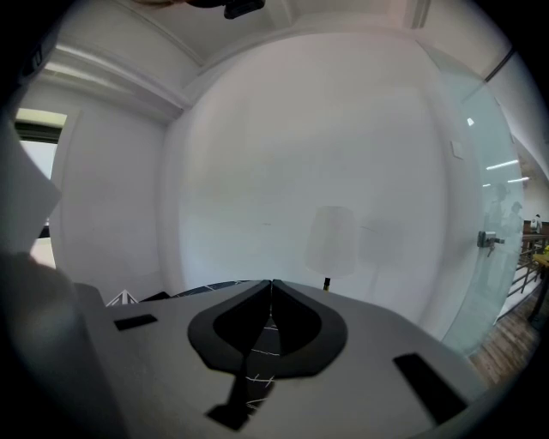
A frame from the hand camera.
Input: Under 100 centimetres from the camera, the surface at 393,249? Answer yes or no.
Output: Yes
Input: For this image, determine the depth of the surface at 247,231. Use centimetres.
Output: 70.1 centimetres
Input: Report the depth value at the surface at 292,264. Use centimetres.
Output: 62.2 centimetres
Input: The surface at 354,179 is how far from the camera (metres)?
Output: 0.512 metres
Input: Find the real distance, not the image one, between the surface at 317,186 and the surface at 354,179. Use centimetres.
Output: 17.0 centimetres
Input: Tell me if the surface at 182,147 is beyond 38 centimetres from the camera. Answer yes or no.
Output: Yes
